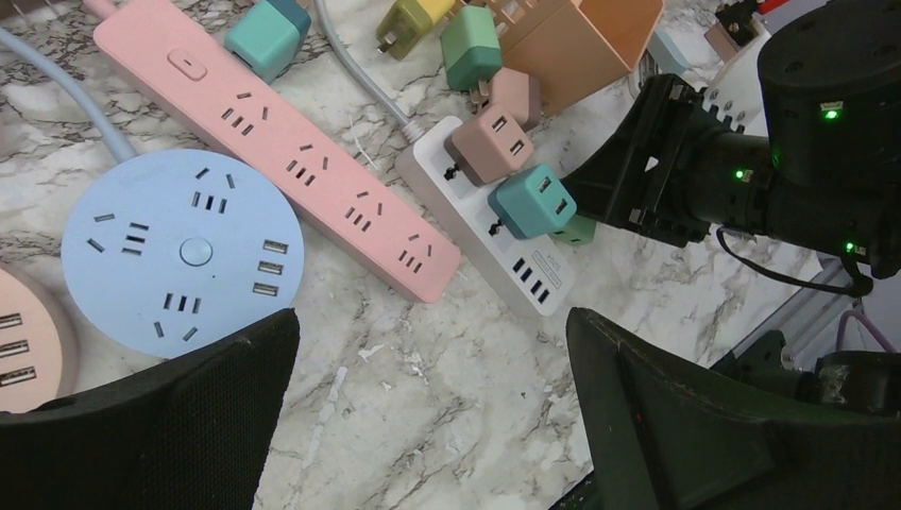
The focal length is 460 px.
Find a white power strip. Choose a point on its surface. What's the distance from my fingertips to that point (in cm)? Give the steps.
Where the fingertips would meet: at (432, 318), depth ≈ 14.9 cm
White power strip: at (524, 268), depth ≈ 33.3 cm
Ahead = object depth − fingertip depth = 33.3 − 14.9 = 18.4 cm
Right of the fingertips ≈ 5.7 cm
Down from the fingertips ≈ -1.3 cm
Total distance = √(ahead² + right² + down²) = √(18.4² + 5.7² + (-1.3)²) = 19.3 cm
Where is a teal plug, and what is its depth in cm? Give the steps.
Location: (533, 204)
Edges: (512, 177), (554, 232)
Span in the image = √((554 − 512)² + (232 − 177)²) = 69 px
Actual span ≈ 4.4 cm
Depth = focal length × actual span / span in the image = 460 × 4.4 / 69 = 29.3 cm
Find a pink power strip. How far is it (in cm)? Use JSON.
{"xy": [164, 53], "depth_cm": 23.6}
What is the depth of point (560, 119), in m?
0.409
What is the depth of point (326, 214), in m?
0.269
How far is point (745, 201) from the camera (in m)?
0.260
